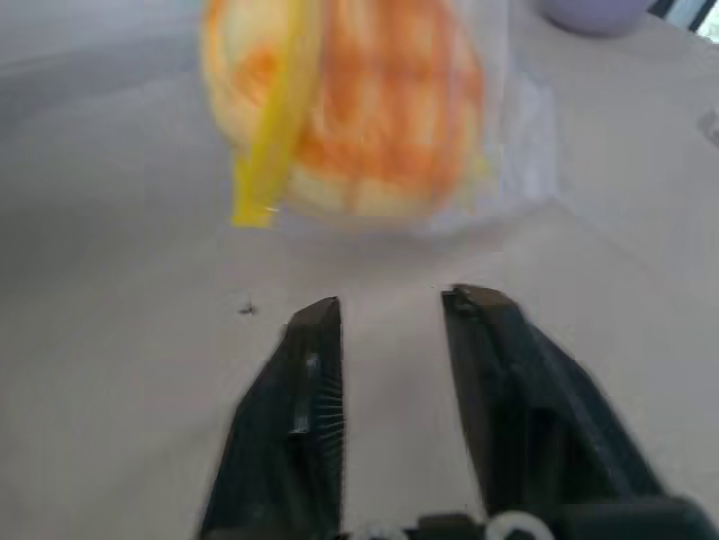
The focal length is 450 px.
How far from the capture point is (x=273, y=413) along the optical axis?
0.214 feet

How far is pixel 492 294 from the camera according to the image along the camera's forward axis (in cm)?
8.3

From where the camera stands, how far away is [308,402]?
0.216 feet

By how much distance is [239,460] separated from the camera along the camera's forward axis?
6.1 cm

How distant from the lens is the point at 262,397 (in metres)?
0.068

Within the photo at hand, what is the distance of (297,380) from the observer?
0.069 metres

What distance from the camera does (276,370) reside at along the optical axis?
7.2 centimetres

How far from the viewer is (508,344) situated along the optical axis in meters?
0.068

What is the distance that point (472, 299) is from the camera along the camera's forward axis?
0.081 meters
